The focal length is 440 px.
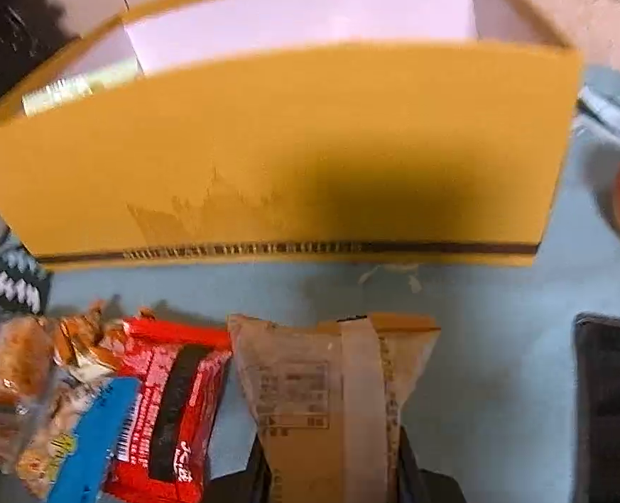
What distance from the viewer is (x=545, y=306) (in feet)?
0.632

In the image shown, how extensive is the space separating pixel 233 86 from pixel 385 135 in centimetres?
6.2

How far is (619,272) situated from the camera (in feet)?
0.646

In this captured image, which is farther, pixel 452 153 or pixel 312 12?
pixel 312 12

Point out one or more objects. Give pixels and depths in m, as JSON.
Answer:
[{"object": "yellow box", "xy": [283, 165], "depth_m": 0.189}, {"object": "brown packet", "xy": [317, 405], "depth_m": 0.103}, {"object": "red packet", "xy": [171, 413], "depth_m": 0.163}, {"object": "light blue cloth", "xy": [481, 307], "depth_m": 0.199}]

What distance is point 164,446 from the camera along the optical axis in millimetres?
156

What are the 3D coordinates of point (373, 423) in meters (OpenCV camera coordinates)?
(0.015, 0.041, 0.098)

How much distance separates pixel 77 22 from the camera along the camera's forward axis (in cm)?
42.6

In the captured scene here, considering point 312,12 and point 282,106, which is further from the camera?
point 312,12

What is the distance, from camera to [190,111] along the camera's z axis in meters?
0.172

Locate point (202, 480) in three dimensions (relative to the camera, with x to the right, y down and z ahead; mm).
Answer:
(-46, 92, 158)

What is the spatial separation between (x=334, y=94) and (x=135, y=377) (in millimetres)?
143

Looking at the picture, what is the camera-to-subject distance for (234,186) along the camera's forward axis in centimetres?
20.2

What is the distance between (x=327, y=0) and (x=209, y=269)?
0.808 ft

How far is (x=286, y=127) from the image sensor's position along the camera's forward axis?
0.566ft

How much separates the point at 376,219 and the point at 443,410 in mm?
93

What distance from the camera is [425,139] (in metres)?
0.167

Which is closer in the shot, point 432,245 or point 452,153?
point 452,153
